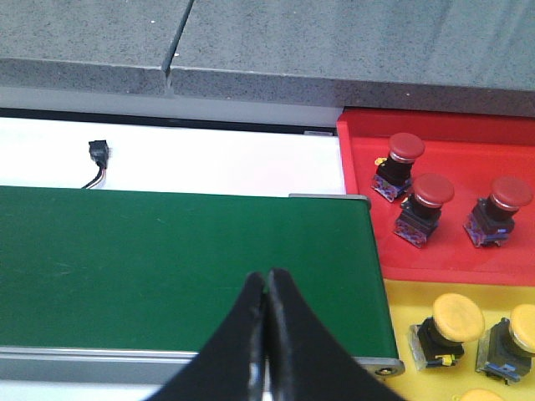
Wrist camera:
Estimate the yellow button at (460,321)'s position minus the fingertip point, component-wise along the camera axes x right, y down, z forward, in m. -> (0.140, 0.064, 0.188)
